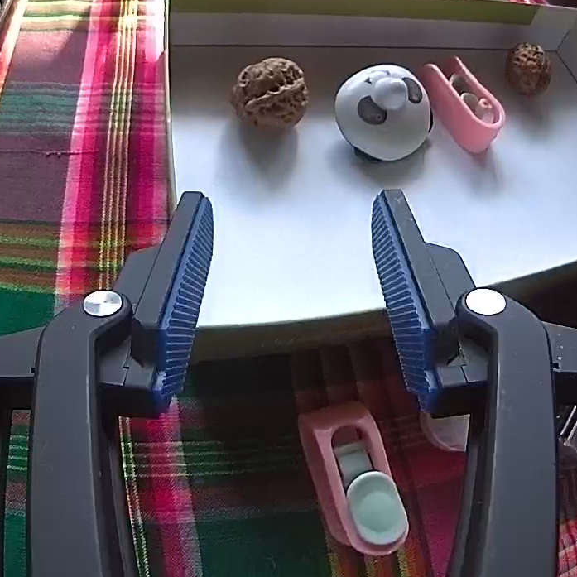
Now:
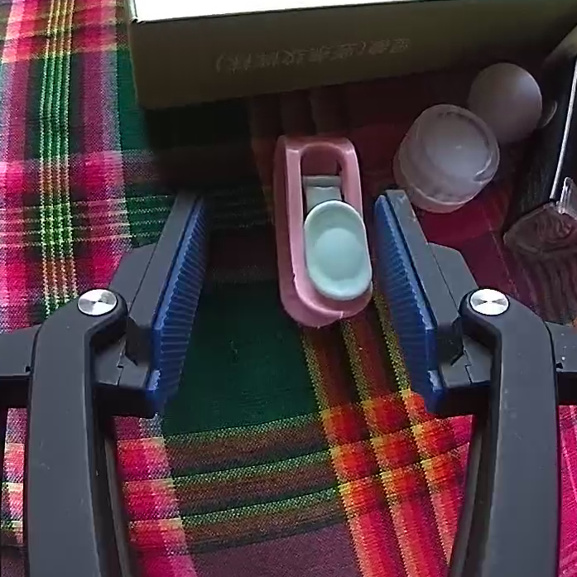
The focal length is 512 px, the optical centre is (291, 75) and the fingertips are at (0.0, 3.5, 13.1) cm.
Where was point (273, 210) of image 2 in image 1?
[311, 470]
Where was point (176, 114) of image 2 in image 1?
[222, 365]
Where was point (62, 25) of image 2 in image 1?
[114, 259]
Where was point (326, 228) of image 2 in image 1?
[367, 493]
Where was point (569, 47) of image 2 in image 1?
out of view
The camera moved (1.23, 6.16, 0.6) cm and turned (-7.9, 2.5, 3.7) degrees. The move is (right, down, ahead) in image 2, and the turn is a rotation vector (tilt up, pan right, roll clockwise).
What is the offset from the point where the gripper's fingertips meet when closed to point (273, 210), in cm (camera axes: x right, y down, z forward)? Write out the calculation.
Same point in image 1: (311, 470)
Lens distortion: too large to triangulate
Estimated depth ≈ 13.3 cm
Right of the camera = (x − centre x) × depth ÷ focal length = (273 − 291) × 13.3 ÷ 512 = -0.5 cm
Down from the camera = (y − centre y) × depth ÷ focal length = (210 − 75) × 13.3 ÷ 512 = 3.5 cm
Offset = (right, down, depth) − fingertips = (-0.5, 3.5, 13.3) − (0.0, 3.5, 13.1) = (-0.5, 0.0, 0.2) cm
Between the fingers? yes
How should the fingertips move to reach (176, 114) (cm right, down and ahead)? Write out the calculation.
Same point in image 1: (222, 365)
Lens distortion: too large to triangulate
Estimated depth ≈ 14.7 cm
Right of the camera = (x − centre x) × depth ÷ focal length = (176 − 291) × 14.7 ÷ 512 = -3.3 cm
Down from the camera = (y − centre y) × depth ÷ focal length = (114 − 75) × 14.7 ÷ 512 = 1.1 cm
Offset = (right, down, depth) − fingertips = (-3.3, 1.1, 14.7) − (0.0, 3.5, 13.1) = (-3.3, -2.4, 1.6) cm
Between the fingers? no
